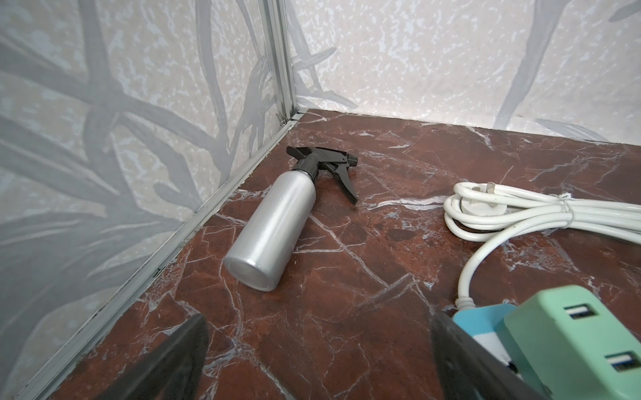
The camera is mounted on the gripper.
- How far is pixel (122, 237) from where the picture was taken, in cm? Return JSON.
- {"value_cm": 25.7}
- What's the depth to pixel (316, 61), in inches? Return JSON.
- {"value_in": 16.7}
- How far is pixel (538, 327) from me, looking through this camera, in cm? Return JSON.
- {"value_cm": 10.7}
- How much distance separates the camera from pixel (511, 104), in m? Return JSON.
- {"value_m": 0.353}
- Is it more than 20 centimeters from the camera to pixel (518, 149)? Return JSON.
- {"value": true}
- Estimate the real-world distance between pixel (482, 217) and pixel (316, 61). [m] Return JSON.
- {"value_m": 0.374}
